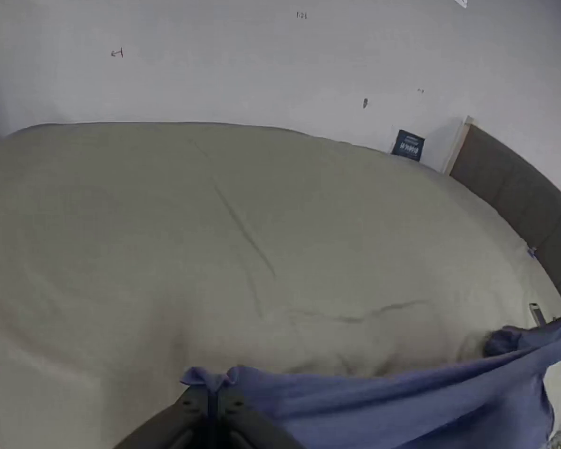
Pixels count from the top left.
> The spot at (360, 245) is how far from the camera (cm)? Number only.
46.2
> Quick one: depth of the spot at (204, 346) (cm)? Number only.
23.6
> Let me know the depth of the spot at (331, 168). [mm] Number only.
752
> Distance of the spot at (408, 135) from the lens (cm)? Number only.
120.7
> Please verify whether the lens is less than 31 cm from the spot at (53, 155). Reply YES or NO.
NO.
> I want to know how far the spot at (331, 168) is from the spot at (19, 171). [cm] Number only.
81.2
